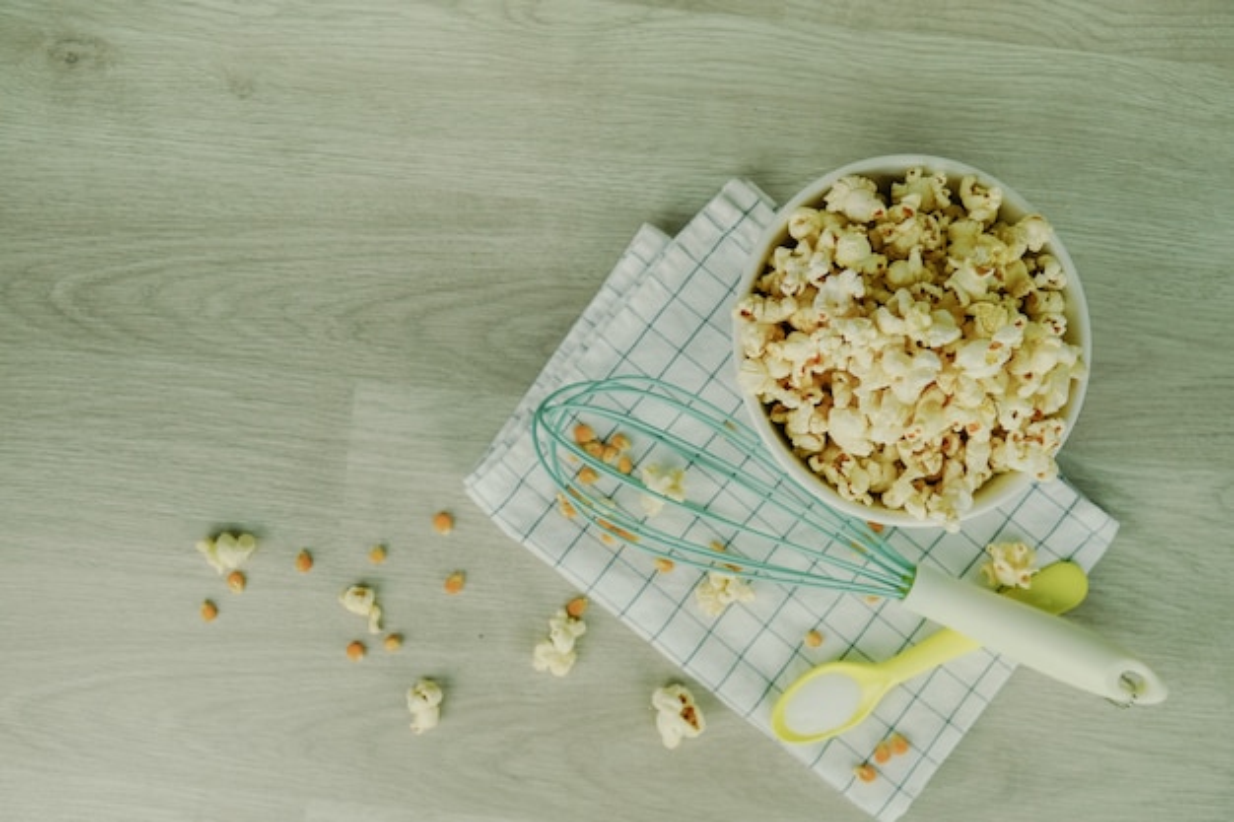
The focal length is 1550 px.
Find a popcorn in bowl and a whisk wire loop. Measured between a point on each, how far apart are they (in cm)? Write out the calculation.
Popcorn in bowl: pixel (911, 342), depth ≈ 55.8 cm
Whisk wire loop: pixel (722, 472), depth ≈ 63.9 cm
Difference across the image ≈ 8.0 cm
Depth difference = 63.9 - 55.8 = 8.1 cm
Straight-line distance = sqrt(difference across the image^2 + depth difference^2) = sqrt(8.0^2 + 8.1^2) = 11.4 cm
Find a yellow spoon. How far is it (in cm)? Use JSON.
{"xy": [874, 681], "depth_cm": 64.3}
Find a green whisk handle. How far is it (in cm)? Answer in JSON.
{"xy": [1035, 639], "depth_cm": 59.2}
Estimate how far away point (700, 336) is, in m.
0.656
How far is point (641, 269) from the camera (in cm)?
66.1
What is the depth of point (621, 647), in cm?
67.5
